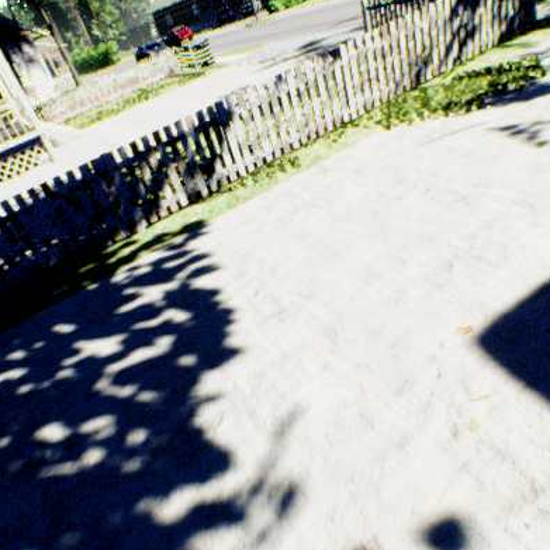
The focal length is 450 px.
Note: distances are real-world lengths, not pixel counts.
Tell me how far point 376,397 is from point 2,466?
3175mm

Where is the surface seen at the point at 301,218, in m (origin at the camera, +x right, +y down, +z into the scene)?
(0.33, -0.72, 5.99)

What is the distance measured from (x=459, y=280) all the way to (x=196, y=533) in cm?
295

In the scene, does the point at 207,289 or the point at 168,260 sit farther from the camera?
the point at 168,260

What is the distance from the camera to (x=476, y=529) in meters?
2.30

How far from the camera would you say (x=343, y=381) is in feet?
11.1

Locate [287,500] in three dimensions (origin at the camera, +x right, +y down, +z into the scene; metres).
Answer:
(0.08, 1.40, 2.69)

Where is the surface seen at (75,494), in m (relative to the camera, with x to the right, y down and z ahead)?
(-1.49, 1.64, 3.14)

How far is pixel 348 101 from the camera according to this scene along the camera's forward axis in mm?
8651

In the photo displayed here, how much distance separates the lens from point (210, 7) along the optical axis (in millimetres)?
71464

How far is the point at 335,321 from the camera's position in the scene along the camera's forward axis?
403cm

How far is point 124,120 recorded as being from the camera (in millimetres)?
18432

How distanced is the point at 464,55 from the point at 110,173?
7.54 meters

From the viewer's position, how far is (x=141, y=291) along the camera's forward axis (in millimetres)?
5550

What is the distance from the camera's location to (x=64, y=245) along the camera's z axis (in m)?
6.68

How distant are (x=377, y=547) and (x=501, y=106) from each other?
22.8 feet

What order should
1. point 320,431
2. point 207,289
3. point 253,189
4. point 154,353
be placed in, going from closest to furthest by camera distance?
1. point 320,431
2. point 154,353
3. point 207,289
4. point 253,189

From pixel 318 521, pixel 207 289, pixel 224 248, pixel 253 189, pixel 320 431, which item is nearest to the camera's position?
pixel 318 521

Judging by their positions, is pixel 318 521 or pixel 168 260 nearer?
pixel 318 521

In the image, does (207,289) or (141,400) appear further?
(207,289)

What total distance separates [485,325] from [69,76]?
81.0 m

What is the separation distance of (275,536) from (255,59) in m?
21.7

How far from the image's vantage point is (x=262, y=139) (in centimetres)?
792
